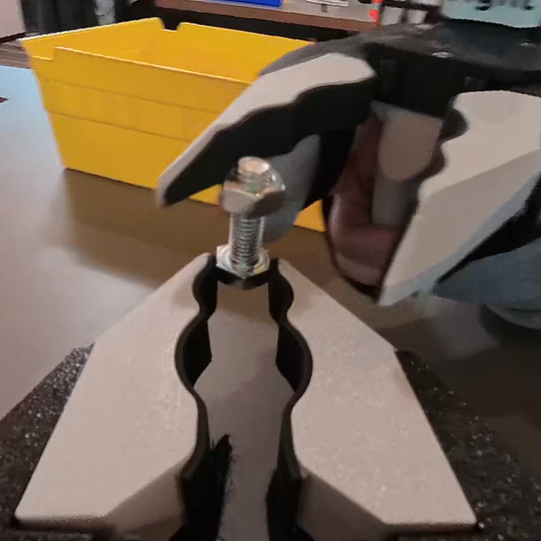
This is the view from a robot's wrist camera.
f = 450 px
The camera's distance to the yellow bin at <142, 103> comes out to 34 centimeters.
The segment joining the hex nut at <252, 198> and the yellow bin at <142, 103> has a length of 27 centimeters.
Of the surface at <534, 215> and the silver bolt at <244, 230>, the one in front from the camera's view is the silver bolt at <244, 230>.
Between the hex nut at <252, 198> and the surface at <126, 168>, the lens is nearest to the hex nut at <252, 198>.
